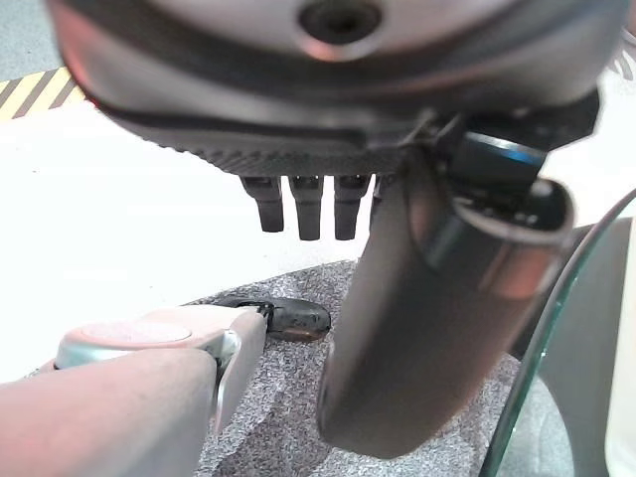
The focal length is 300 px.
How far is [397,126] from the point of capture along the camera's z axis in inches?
2.40

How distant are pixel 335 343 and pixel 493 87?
7.8 cm

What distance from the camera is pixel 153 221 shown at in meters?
0.526

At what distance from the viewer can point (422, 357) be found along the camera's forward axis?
2.75 inches

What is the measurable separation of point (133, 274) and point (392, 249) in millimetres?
569

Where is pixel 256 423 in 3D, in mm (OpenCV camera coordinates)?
(-122, 279, 490)

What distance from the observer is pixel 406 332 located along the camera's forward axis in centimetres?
6.8

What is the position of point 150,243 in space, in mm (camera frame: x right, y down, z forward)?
(-316, -16, 522)

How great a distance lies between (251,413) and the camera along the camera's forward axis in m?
0.491

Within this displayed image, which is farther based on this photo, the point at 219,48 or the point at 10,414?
the point at 10,414

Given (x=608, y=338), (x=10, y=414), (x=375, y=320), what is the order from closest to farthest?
(x=375, y=320)
(x=10, y=414)
(x=608, y=338)

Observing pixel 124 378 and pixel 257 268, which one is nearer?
pixel 124 378

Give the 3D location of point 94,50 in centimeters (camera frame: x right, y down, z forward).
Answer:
(-4.1, -3.5, 5.0)

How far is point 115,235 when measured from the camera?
0.517m

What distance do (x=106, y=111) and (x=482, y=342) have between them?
3.72 inches

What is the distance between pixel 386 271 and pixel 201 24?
0.186 feet

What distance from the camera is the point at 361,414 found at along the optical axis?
0.294 feet

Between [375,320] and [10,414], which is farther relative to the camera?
[10,414]

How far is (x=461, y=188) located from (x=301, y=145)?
0.115ft

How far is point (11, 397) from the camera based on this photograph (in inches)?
3.98

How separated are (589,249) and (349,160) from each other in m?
0.247

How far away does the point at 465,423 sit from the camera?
0.544 m

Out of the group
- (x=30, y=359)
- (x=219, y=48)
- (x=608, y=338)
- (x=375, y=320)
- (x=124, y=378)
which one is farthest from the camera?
(x=30, y=359)
